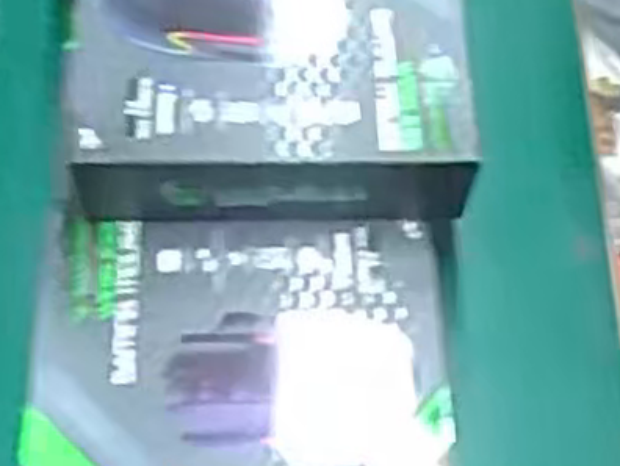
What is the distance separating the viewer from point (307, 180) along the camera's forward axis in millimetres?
537

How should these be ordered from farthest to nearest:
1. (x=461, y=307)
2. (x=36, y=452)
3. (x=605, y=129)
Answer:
1. (x=605, y=129)
2. (x=461, y=307)
3. (x=36, y=452)

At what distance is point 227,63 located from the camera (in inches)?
21.58

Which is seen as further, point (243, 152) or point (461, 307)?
point (461, 307)

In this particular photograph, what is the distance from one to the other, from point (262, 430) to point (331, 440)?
1.18 inches

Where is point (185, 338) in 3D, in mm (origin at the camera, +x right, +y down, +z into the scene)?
(-55, 47, 544)

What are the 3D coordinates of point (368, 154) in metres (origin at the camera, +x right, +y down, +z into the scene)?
(0.026, -0.035, 0.529)

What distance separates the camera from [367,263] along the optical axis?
1.852ft

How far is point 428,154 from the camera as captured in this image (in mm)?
529

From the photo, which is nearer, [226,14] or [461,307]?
[226,14]

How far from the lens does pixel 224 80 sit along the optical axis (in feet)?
1.79

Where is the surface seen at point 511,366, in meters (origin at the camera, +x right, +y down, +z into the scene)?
(0.103, 0.069, 0.618)

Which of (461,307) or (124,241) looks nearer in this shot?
(124,241)

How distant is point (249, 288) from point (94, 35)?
0.14 metres

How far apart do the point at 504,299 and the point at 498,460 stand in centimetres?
8.4

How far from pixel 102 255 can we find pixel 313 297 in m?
0.10

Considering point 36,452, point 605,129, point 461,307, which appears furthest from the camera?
point 605,129

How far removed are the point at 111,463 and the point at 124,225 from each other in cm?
11.0

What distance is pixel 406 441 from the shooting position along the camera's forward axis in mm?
521

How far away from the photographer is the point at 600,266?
63.6 cm

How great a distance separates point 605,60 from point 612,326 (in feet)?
0.96

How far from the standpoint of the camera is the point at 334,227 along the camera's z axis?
563mm

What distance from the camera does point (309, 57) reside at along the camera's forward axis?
1.807 feet
